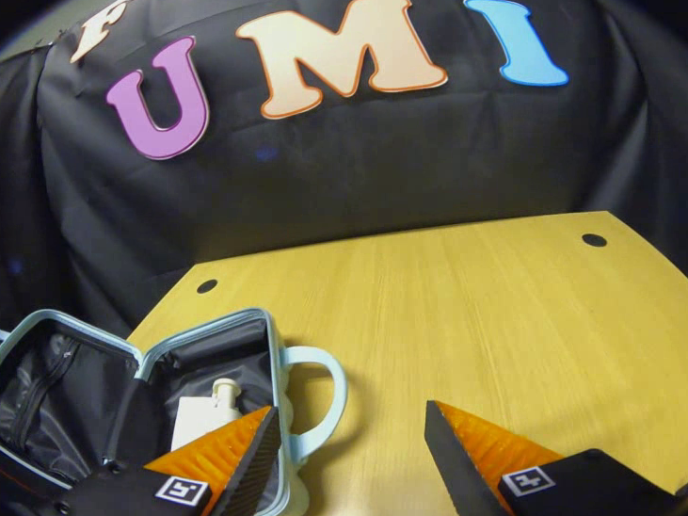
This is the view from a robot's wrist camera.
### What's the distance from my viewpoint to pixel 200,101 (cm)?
50.8 cm.

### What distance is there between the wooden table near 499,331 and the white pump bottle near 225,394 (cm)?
38.0 cm.

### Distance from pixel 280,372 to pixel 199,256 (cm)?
57.2 cm.

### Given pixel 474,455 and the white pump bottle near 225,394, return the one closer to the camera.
Pixel 474,455.

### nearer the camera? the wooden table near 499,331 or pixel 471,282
The wooden table near 499,331.

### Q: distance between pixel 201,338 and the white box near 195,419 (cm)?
14.2 cm.

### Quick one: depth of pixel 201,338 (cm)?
40.4 cm.

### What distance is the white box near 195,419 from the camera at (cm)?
30.8 cm.

